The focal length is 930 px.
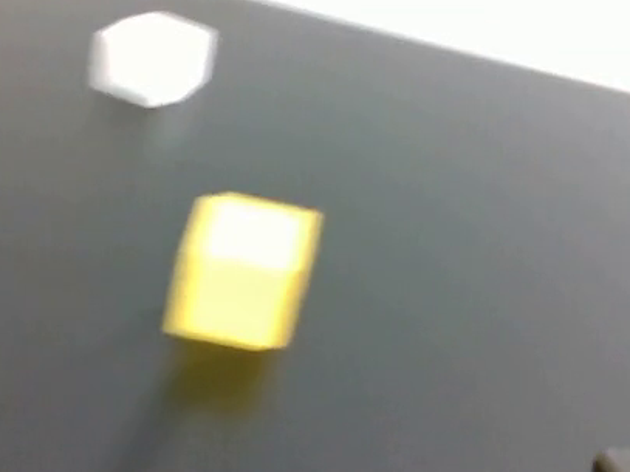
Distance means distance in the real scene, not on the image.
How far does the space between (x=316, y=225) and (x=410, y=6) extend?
0.23 metres

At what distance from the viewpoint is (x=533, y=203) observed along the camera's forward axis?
45.2 cm

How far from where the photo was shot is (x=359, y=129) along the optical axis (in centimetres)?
47.9

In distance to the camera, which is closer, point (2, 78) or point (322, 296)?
point (322, 296)

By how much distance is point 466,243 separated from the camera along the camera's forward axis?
0.41 m

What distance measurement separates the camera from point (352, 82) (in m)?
0.52

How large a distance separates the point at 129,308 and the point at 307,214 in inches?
4.07

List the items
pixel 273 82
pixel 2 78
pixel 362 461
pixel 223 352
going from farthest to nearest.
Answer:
pixel 273 82
pixel 2 78
pixel 223 352
pixel 362 461

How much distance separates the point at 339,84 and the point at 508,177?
10.9cm

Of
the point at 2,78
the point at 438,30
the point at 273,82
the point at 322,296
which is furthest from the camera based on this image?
the point at 438,30

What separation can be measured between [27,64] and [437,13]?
0.832 ft

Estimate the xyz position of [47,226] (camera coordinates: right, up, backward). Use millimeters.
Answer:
(-104, 4, -360)

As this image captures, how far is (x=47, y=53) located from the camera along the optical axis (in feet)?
1.55

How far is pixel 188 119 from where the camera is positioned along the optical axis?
0.45 meters

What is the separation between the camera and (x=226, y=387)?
31.0cm

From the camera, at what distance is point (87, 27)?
0.51 m

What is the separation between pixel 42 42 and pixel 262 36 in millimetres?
128

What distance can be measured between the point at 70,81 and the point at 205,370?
0.673 feet

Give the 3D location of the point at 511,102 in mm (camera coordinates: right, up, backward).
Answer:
(111, 76, -539)

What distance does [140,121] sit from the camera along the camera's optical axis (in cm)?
44.1

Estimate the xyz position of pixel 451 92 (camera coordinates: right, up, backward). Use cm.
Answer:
(7.7, 8.2, -53.6)

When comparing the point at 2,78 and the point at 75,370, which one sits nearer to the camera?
the point at 75,370

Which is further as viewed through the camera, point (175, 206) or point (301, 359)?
point (175, 206)
